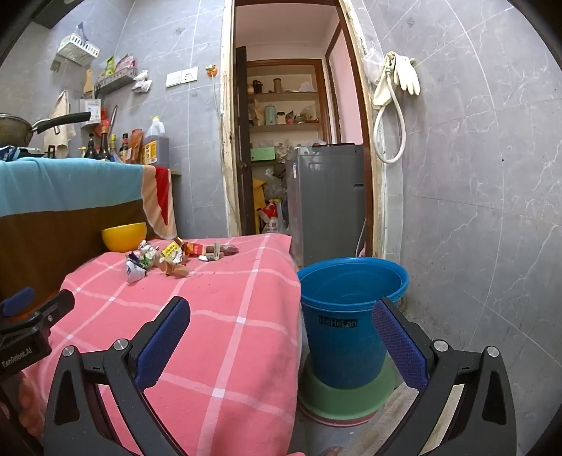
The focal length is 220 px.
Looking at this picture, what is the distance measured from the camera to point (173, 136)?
0.881 metres

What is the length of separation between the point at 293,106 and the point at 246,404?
248.5 centimetres

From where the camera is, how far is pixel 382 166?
947 millimetres

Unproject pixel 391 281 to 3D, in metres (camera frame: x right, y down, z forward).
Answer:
(0.269, 0.130, 0.473)

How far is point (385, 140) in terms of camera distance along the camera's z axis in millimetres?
915

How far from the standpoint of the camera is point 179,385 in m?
0.134

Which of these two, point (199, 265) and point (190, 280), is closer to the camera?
point (190, 280)

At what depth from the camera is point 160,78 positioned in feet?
2.651

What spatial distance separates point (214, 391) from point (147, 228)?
0.682 metres

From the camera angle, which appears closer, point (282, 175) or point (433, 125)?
point (433, 125)

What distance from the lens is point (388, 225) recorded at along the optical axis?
39.29 inches

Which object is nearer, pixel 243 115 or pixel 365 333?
pixel 365 333

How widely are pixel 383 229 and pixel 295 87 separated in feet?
6.352

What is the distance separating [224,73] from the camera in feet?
2.759

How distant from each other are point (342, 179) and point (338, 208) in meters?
0.187

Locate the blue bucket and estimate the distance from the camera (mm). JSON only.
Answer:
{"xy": [351, 317], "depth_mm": 354}

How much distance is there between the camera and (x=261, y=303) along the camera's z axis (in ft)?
0.855

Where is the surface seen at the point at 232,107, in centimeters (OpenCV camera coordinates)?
(-22.6, -57.2, 90.5)

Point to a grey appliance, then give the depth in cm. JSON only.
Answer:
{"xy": [327, 200], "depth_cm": 134.8}
